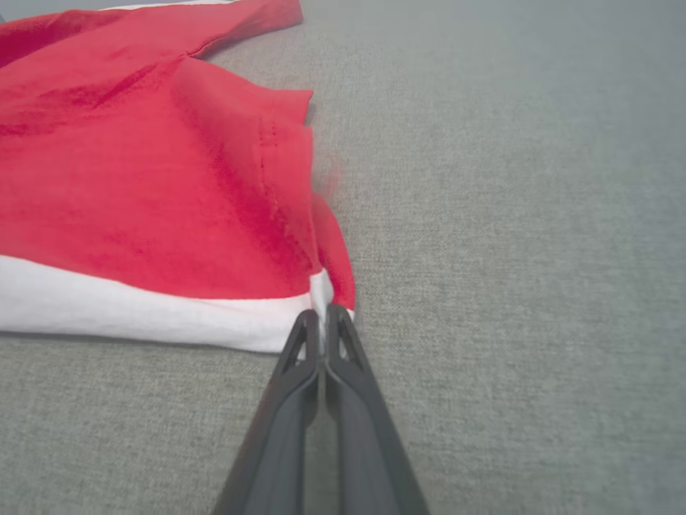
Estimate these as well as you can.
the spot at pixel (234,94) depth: 6 inches
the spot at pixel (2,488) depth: 4 inches
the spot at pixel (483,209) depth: 5 inches
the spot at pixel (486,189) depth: 5 inches
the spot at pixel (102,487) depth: 4 inches
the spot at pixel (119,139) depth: 7 inches
